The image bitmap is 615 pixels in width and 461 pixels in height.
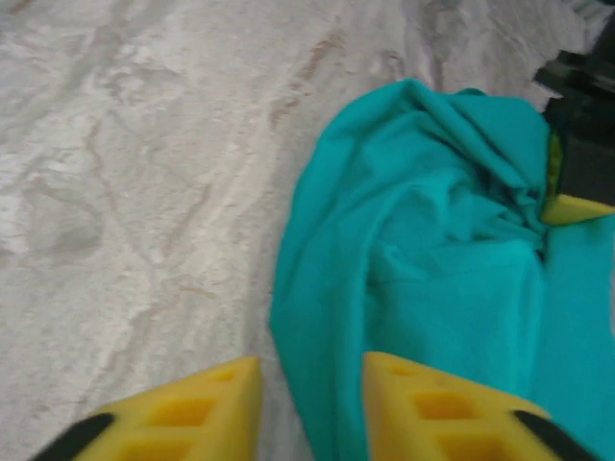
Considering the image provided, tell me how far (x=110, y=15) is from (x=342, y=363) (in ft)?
0.714

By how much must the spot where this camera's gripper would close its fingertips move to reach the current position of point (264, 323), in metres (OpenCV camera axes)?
(-0.024, 0.012, 0.100)

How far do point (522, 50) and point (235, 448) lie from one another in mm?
547

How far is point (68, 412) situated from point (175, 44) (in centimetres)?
19.5

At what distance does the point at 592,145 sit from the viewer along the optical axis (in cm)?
20.5

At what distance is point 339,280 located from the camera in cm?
17.6

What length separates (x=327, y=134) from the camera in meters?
0.216

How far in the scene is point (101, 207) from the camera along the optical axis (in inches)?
6.76

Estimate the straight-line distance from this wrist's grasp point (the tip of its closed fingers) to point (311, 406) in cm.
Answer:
9.9

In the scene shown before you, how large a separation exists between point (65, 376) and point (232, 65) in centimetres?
18.9

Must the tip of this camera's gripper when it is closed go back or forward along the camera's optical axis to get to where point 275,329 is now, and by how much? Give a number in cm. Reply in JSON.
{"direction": "forward", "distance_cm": 9.2}

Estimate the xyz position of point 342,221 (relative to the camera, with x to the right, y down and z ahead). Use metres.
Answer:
(0.017, -0.005, 0.191)

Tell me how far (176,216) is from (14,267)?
0.068m

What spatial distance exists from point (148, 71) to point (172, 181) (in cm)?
6.5

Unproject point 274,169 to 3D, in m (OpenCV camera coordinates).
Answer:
(-0.021, -0.037, 0.226)

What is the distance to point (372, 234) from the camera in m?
0.179

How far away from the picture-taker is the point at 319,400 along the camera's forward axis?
0.576 ft

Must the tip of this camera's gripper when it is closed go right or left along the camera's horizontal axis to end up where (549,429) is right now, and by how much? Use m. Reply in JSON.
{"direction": "right", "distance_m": 0.037}

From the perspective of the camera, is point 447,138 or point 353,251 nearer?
point 353,251

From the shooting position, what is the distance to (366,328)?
0.166m

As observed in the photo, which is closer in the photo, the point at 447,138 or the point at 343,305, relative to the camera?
the point at 343,305

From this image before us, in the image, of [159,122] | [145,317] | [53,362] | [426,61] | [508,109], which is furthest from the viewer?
[426,61]

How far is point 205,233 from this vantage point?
0.192m

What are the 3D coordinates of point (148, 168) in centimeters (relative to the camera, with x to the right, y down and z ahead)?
(-8.1, -3.1, 18.8)

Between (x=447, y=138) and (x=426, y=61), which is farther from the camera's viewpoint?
(x=426, y=61)

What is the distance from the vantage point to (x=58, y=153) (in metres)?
0.170

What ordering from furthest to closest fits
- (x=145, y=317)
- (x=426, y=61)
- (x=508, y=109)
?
(x=426, y=61) > (x=508, y=109) > (x=145, y=317)
